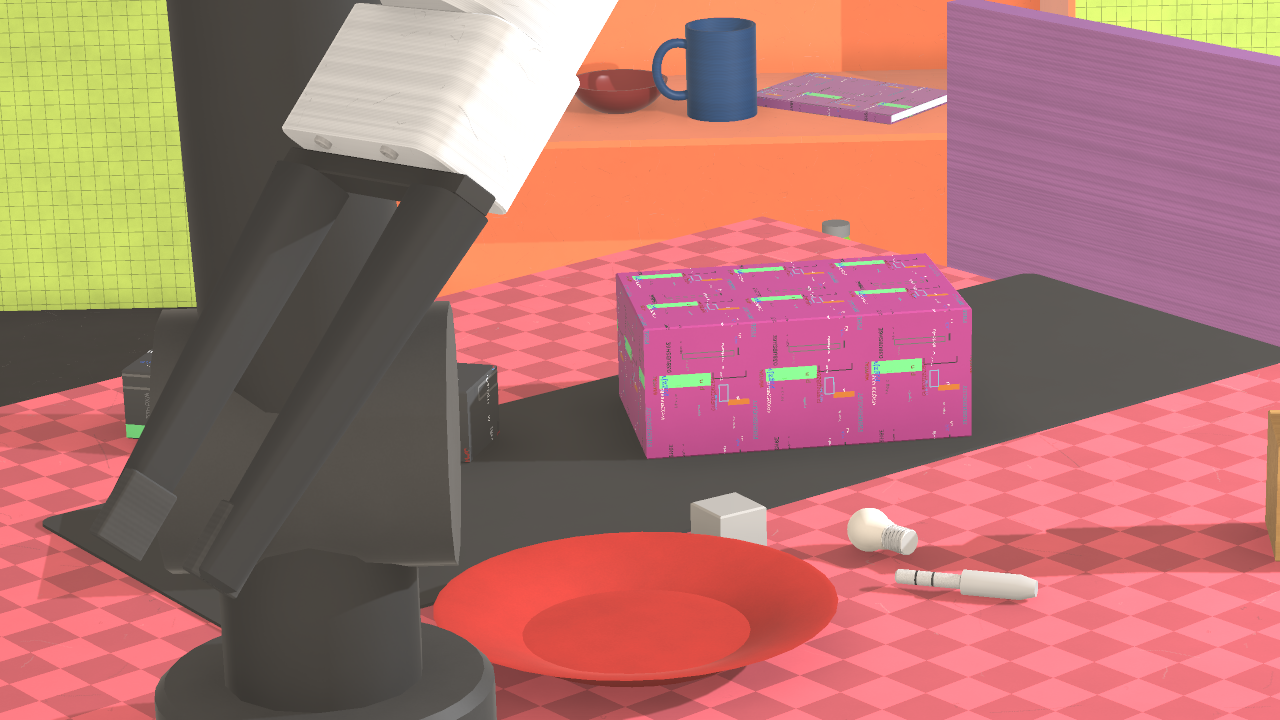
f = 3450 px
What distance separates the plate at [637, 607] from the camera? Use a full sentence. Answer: The plate at [637, 607] has a depth from the camera of 1.48 m.
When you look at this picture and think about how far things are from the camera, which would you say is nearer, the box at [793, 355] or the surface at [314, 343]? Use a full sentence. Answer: For the box at [793, 355] versus the surface at [314, 343], closer to the camera is the surface at [314, 343].
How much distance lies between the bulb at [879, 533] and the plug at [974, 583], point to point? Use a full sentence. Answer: The vector from the bulb at [879, 533] to the plug at [974, 583] has a length of 0.06 m.
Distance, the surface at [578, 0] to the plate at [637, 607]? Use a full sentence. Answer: The straight-line distance between the surface at [578, 0] and the plate at [637, 607] is 0.62 m.
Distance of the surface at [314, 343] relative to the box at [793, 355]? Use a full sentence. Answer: Going straight from the box at [793, 355] to the surface at [314, 343] covers 0.46 m.
